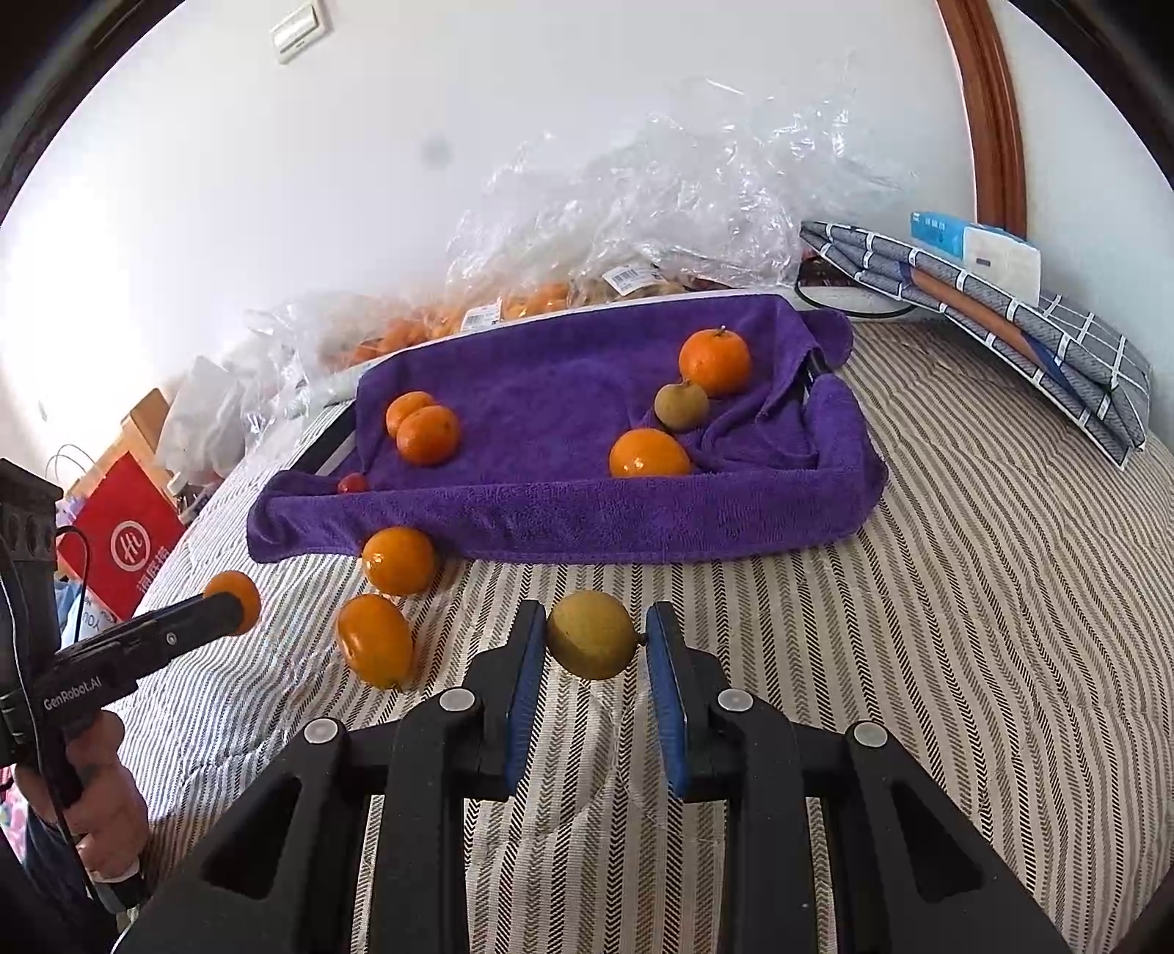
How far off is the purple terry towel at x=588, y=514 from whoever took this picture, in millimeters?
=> 173mm
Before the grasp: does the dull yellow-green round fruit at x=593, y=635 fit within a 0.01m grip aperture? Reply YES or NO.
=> NO
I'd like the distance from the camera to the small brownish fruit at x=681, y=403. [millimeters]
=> 225mm
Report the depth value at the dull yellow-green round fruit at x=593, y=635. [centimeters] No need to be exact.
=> 11cm
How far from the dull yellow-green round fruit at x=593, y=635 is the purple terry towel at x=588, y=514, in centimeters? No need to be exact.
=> 7cm
